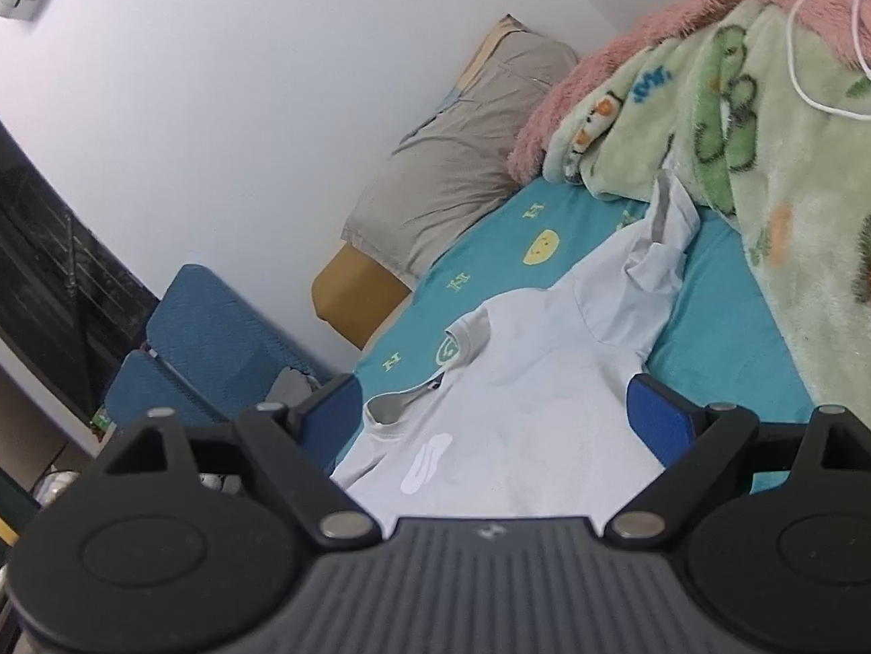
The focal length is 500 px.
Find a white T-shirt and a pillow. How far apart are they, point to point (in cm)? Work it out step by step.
White T-shirt: pixel (521, 423), depth ≈ 46.9 cm
Pillow: pixel (446, 174), depth ≈ 109.9 cm
Offset in the image plane ≈ 37.6 cm
Depth offset = 109.9 - 46.9 = 63.0 cm
Distance = √(offset in the image plane² + depth offset²) = √(37.6² + 63.0²) = 73.4 cm
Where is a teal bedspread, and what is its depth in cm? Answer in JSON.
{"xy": [719, 348], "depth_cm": 38.5}
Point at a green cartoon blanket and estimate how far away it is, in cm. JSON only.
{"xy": [853, 216], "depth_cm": 21.8}
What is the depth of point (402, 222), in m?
1.118
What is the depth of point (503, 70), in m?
1.114
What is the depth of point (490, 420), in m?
0.513
